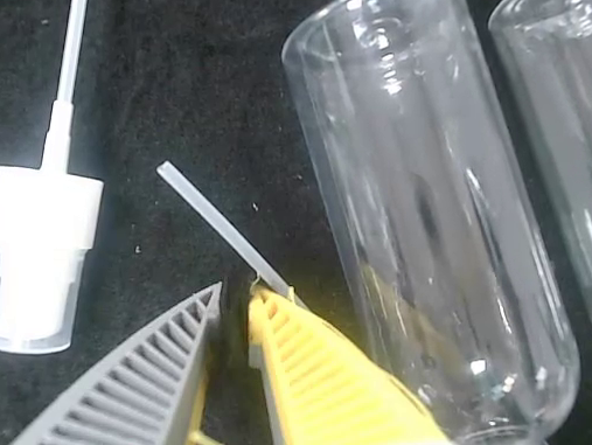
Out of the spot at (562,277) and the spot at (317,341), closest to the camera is the spot at (317,341).
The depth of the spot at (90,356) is 139 mm.
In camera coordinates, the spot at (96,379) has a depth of 94 mm.
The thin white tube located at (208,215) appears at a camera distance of 143 mm.
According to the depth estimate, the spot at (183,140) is 146 mm from the camera.
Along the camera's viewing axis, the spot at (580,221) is 129 mm out.
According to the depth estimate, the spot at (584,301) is 137 mm from the camera.
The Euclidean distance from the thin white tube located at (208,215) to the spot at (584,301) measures 99 mm.
